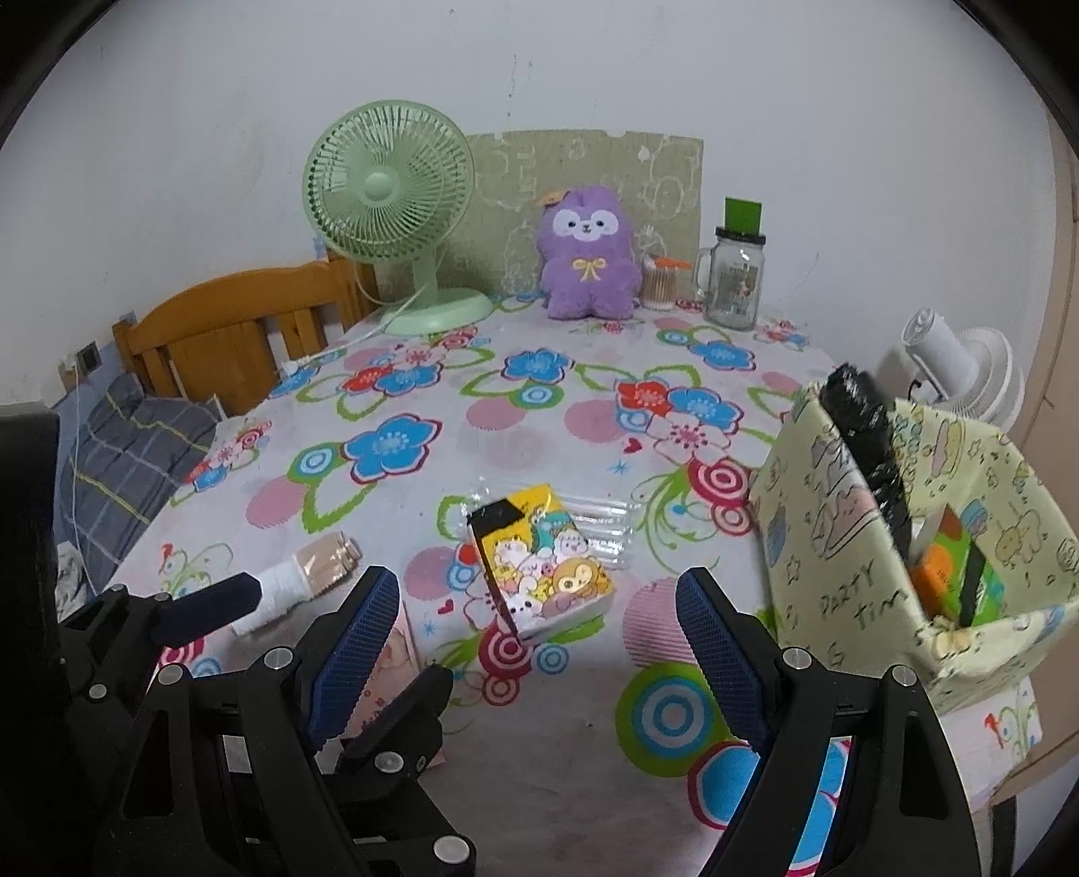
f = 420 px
[request] If the green desk fan were knocked directly away from the purple plush toy, would it slide toward the left or right edge of the picture?
[reply] left
[request] After a left-right flip of the image, is the green desk fan to the left or right of the purple plush toy?
[reply] right
[request] Held at the same distance in front of a wrist camera, which would block more of the view, the purple plush toy or the yellow cartoon tissue pack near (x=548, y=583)?
[reply] the purple plush toy
[request] Would the purple plush toy slide through a gap that the yellow cartoon tissue pack only barely fits through?
[reply] no
